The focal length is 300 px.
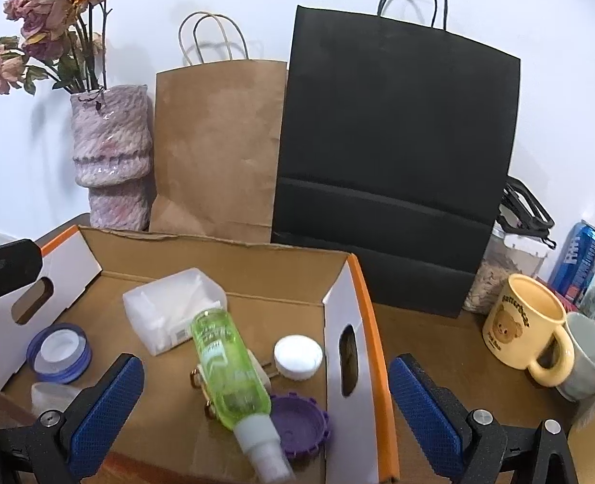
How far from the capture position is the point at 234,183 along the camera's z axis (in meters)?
0.358

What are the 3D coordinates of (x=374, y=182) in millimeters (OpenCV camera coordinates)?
(80, -62, 293)

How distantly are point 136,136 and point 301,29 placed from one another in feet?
0.872

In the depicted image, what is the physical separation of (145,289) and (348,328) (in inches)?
7.08

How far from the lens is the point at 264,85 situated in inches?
12.58

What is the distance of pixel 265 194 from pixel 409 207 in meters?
0.171

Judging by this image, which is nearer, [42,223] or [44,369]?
[44,369]

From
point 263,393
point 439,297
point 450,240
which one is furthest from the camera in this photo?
point 439,297

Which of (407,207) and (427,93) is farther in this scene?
(407,207)

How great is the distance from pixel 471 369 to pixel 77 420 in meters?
0.324

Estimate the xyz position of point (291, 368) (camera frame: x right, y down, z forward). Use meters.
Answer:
(-0.003, 0.099, 0.218)

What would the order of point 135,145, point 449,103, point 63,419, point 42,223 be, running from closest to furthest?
1. point 63,419
2. point 449,103
3. point 135,145
4. point 42,223

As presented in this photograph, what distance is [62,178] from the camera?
0.495 metres

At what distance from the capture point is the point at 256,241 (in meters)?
0.377

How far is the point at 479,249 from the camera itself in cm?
29.0

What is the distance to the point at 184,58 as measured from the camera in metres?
0.364

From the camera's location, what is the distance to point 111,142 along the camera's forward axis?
0.326 m

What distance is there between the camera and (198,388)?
20.0 centimetres

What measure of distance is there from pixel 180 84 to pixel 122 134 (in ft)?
0.346

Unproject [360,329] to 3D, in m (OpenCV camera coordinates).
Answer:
(0.048, 0.064, 0.209)

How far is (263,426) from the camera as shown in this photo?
130mm
